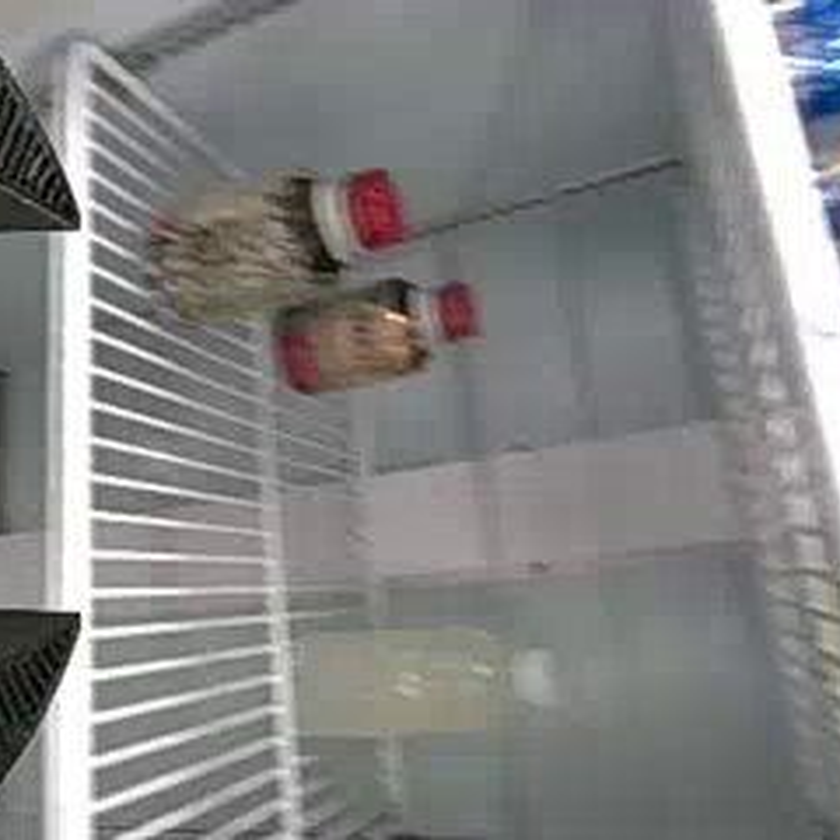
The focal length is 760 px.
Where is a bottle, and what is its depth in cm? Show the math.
Position in the image: (355, 341)
Edge pixels: (282, 356), (473, 308)
Apparent size = √((473 - 282)² + (356 - 308)²) = 197 px
Physical size ≈ 12.6 cm
Distance from the camera = focal length · physical size / apparent size = 760 · 12.6 / 197 = 48.6 cm
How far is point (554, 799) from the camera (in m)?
0.546
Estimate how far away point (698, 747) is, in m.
0.516
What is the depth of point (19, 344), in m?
0.791
